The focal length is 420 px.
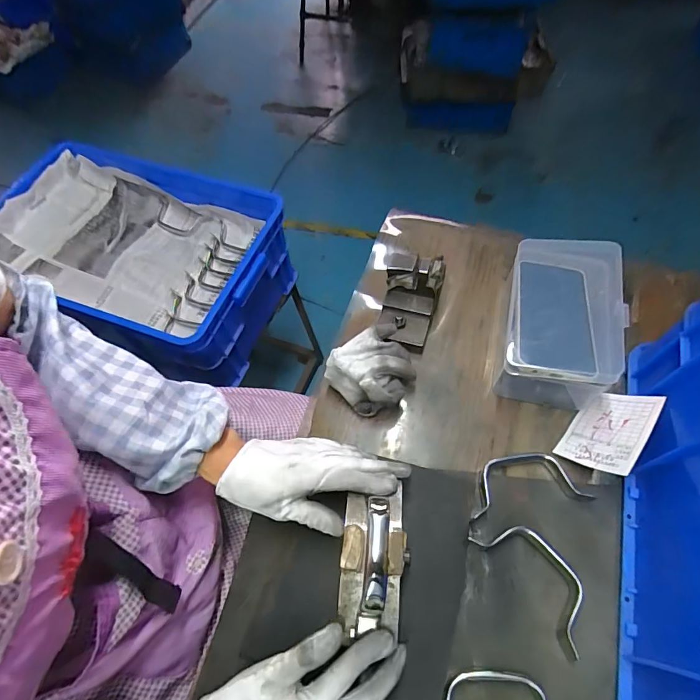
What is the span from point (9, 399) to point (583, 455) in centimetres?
47.6

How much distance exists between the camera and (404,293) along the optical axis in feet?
1.716

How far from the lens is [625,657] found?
33.4 cm

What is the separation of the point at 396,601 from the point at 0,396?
30.5cm

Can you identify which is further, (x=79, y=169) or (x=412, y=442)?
(x=79, y=169)

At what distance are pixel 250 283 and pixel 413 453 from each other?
0.467 m

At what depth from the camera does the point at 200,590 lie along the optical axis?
0.412 meters

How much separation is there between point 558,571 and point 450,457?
145 millimetres

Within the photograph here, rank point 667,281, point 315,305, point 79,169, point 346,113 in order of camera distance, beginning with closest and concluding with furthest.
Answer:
point 667,281
point 79,169
point 315,305
point 346,113

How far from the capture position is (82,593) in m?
0.323

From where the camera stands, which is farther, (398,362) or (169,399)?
(398,362)

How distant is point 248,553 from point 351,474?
0.148 metres

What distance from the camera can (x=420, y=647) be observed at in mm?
357

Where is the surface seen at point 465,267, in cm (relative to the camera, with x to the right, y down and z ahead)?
(16.4, -11.5, 58.3)

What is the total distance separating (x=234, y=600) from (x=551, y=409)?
0.394m

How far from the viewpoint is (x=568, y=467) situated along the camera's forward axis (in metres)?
0.429

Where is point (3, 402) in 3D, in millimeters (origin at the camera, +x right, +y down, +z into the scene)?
(-185, 29, 233)

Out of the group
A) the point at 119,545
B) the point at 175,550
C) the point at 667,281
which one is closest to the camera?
the point at 119,545

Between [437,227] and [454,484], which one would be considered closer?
[454,484]

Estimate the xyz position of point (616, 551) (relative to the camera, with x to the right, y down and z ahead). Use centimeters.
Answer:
(26.7, 20.2, 39.2)

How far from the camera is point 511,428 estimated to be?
458 millimetres

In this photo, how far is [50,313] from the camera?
360mm

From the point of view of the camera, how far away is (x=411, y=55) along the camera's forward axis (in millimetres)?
1835
